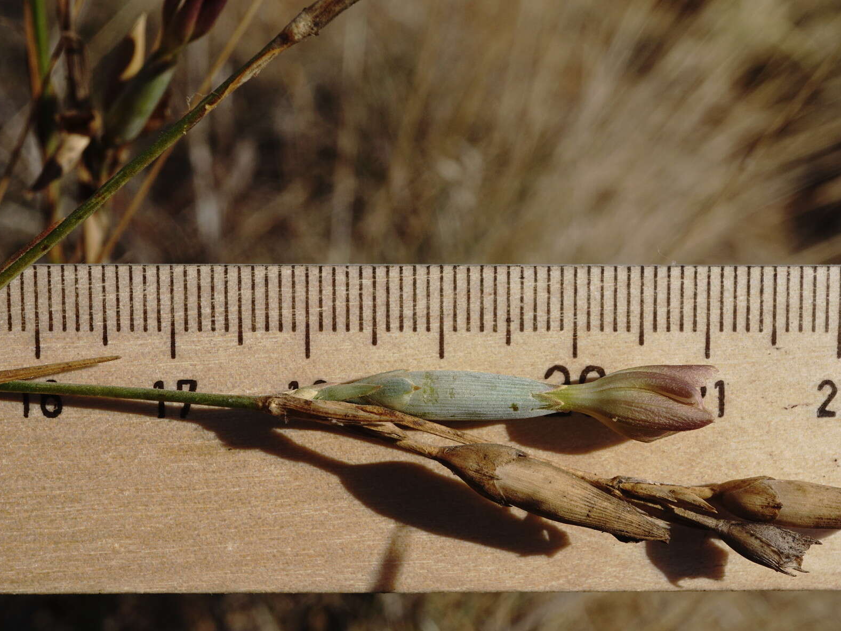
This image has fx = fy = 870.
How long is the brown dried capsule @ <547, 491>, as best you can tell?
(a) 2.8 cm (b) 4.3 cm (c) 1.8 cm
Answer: (c)
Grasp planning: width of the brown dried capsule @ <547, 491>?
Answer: 0.4 cm.
